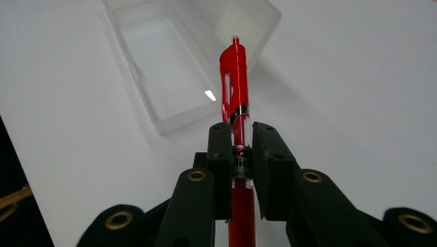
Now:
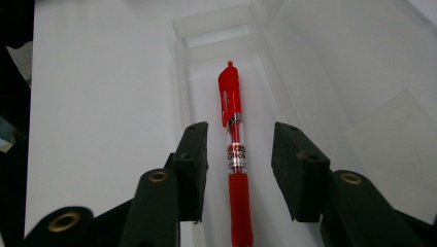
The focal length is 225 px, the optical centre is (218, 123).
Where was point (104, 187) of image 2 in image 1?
[71, 103]
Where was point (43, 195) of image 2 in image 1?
[19, 118]
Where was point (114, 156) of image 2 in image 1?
[75, 86]
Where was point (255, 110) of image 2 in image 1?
[171, 46]
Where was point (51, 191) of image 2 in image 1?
[25, 115]
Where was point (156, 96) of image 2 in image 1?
[98, 48]
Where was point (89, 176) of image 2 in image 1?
[56, 100]
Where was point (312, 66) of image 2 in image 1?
[203, 19]
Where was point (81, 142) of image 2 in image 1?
[43, 83]
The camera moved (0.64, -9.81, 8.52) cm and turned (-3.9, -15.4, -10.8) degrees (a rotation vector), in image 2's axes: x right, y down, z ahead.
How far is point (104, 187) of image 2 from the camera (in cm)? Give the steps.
Match in image 1: (71, 103)
Lens distortion: small
Corrected for the turn = (71, 103) rotated by (3.9, 15.4, 10.8) degrees = (151, 72)
Parallax in y = 72 − 187 = -115 px
Pixels from centre = 72 − 123 = -51 px
Depth = (focal length × move down − pixels from centre × move ahead) / parallax = (225 × (-9.81) − (-51) × 8.52) / (-115) = (-2207.25 − (-434.52)) / (-115) = -1772.73 / (-115) = 15.4 cm
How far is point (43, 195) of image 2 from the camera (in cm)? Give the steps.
Match in image 1: (19, 118)
Lens distortion: small
Corrected for the turn = (19, 118) rotated by (3.9, 15.4, 10.8) degrees = (111, 78)
Parallax in y = 78 − 195 = -117 px
Pixels from centre = 78 − 123 = -45 px
Depth = (focal length × move down − pixels from centre × move ahead) / parallax = (225 × (-9.81) − (-45) × 8.52) / (-117) = (-2207.25 − (-383.4)) / (-117) = -1823.85 / (-117) = 15.6 cm
